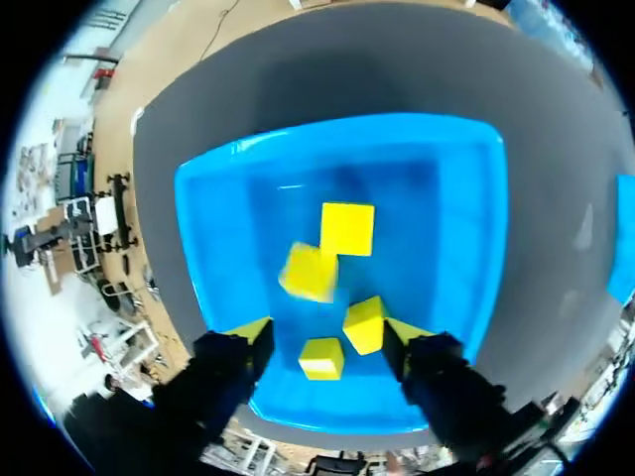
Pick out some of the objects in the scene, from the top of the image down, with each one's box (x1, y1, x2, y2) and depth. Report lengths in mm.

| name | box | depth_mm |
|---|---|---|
| blue plastic bin | [175, 113, 508, 434] | 130 |
| yellow cube | [320, 202, 374, 256] | 122 |
| yellow cube | [279, 243, 337, 302] | 128 |
| yellow cube | [343, 297, 387, 355] | 138 |
| yellow cube | [223, 316, 271, 345] | 90 |
| yellow cube | [388, 317, 434, 345] | 89 |
| yellow cube | [299, 338, 344, 381] | 154 |

